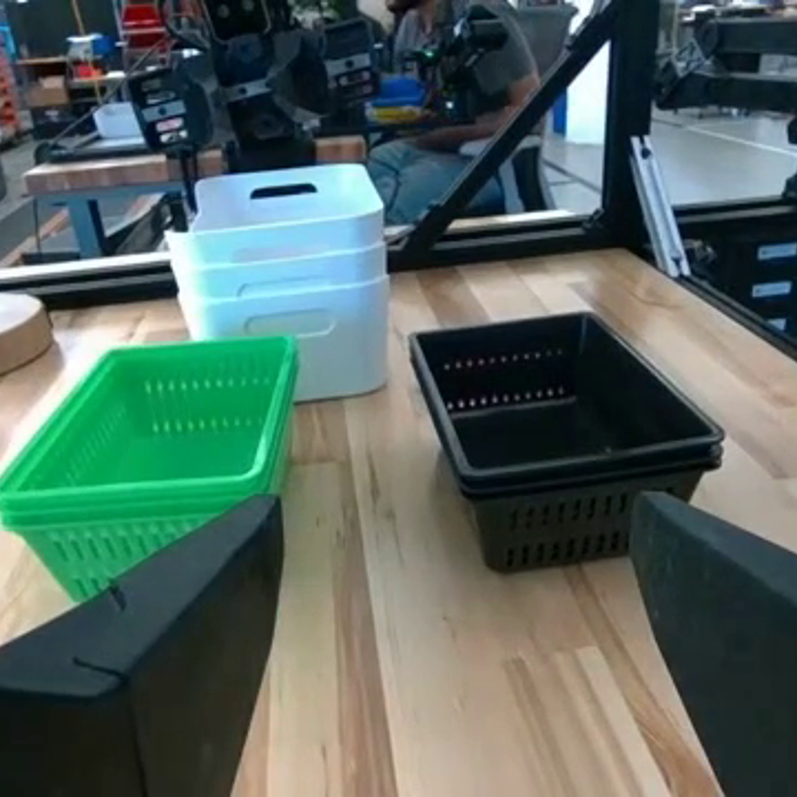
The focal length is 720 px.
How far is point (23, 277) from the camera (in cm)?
76.2
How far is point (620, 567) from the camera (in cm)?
33.0
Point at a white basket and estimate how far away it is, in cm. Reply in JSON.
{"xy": [333, 317], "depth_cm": 47.0}
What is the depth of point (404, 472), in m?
0.412
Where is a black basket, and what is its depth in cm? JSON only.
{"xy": [572, 432], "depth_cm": 43.3}
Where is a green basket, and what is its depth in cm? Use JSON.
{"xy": [160, 443], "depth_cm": 43.1}
